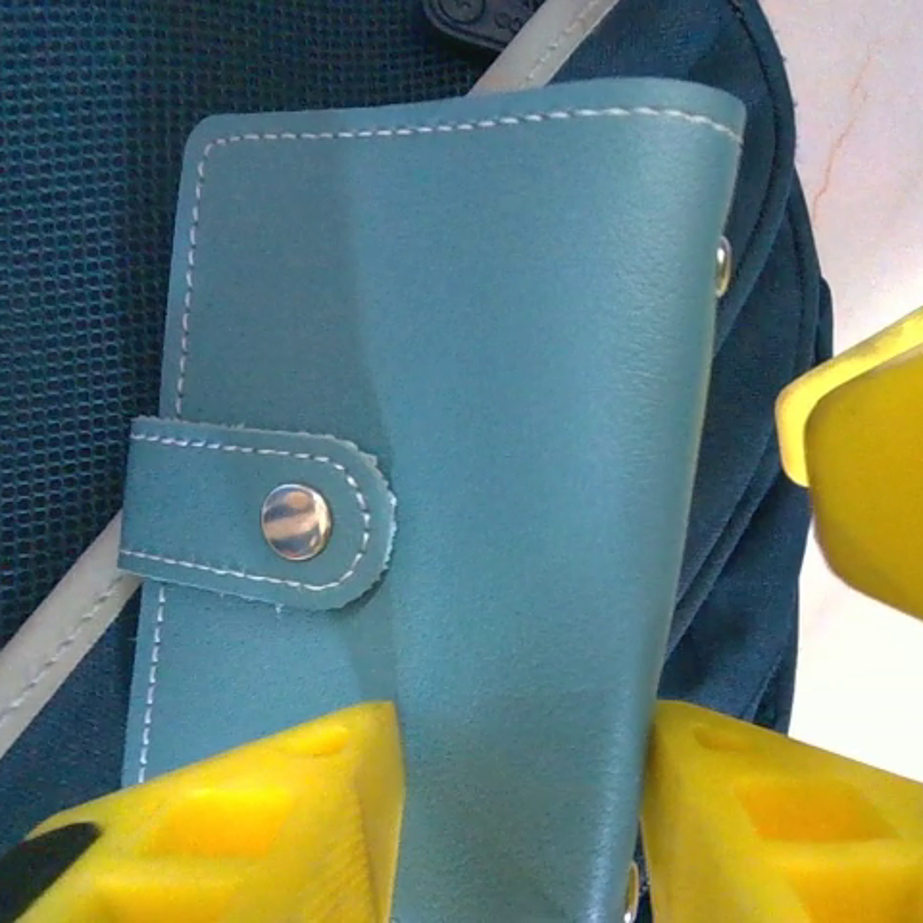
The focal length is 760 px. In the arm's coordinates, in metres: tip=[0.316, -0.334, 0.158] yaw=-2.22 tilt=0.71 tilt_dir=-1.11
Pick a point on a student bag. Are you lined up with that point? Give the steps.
Student bag: at (25, 250)
Going straight down, the gripper lands at: (519, 741)
Gap right in the image ≈ -0.066 m
Gap up in the image ≈ 0.070 m
Image right, in the arm's axes = (cos(yaw), sin(yaw)) = (cos(-2.22), sin(-2.22)) = (-0.605, -0.797)
Image up, in the arm's axes = (-sin(yaw), cos(yaw)) = (0.797, -0.605)
Move = gap right × image right + gap up × image up = -0.066 × (-0.605, -0.797) + 0.070 × (0.797, -0.605) = (0.096, 0.010) m
New position = tip + move = (0.316, -0.334) + (0.096, 0.010) = (0.412, -0.324) m
Length of the move = √(0.096² + 0.010²) = 0.097 m
Lined up (within 0.02 m)? 0.097 ≥ 0.02, so no
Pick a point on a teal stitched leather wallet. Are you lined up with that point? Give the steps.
Teal stitched leather wallet: at (468, 385)
Going straight down, the gripper lands at: (519, 741)
Gap right in the image ≈ -0.011 m
Gap up in the image ≈ 0.042 m
Image right, in the arm's axes = (cos(yaw), sin(yaw)) = (cos(-2.22), sin(-2.22)) = (-0.605, -0.797)
Image up, in the arm's axes = (-sin(yaw), cos(yaw)) = (0.797, -0.605)
Move = gap right × image right + gap up × image up = -0.011 × (-0.605, -0.797) + 0.042 × (0.797, -0.605) = (0.040, -0.017) m
New position = tip + move = (0.316, -0.334) + (0.040, -0.017) = (0.356, -0.351) m
Length of the move = √(0.040² + (-0.017)²) = 0.043 m
Lined up (within 0.02 m)? 0.043 ≥ 0.02, so no
